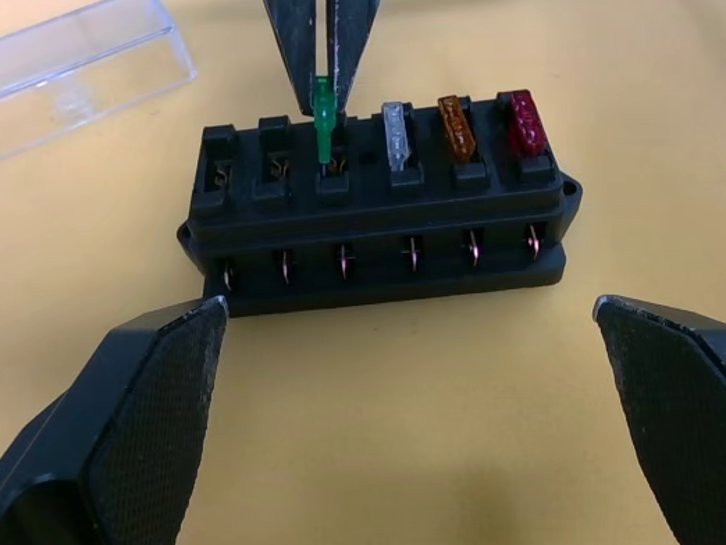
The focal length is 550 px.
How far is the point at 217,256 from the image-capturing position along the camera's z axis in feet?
0.449

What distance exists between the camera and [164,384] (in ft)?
0.239

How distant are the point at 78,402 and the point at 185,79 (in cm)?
17.4

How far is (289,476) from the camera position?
0.117 meters

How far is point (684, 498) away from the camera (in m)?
0.076

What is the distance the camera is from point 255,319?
148 mm

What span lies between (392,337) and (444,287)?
1.9 cm

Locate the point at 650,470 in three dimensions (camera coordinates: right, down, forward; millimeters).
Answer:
(45, 31, 85)

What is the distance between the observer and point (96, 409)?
0.200 ft

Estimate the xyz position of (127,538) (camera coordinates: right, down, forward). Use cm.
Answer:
(-2.7, 3.1, 6.2)

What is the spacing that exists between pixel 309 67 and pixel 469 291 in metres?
0.072

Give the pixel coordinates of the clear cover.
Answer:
(49, 72)

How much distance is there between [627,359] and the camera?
0.091 metres

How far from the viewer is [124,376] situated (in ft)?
0.215

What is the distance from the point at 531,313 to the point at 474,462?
0.141 feet

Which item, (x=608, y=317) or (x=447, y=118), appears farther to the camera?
(x=447, y=118)

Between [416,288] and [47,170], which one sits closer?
[416,288]

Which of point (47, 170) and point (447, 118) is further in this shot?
point (47, 170)
